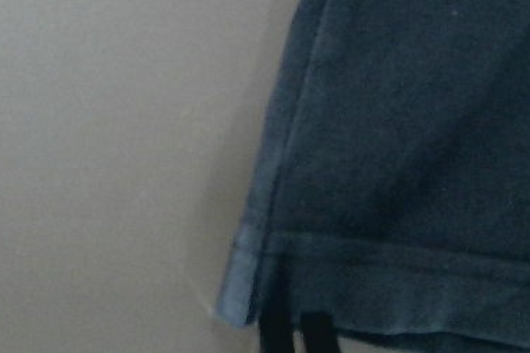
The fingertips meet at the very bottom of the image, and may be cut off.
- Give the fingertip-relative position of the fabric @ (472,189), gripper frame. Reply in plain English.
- You'd move 4.4 cm to the right, 3.8 cm up and 0.8 cm forward.
